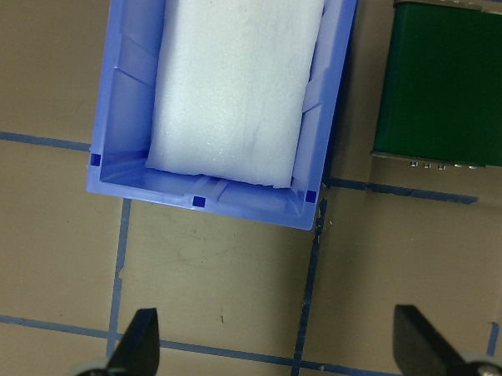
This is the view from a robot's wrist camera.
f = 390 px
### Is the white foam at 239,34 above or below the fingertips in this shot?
above

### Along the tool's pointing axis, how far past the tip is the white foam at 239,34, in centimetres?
28.7 centimetres

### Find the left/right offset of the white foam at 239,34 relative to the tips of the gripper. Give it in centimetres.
1.9 centimetres to the left

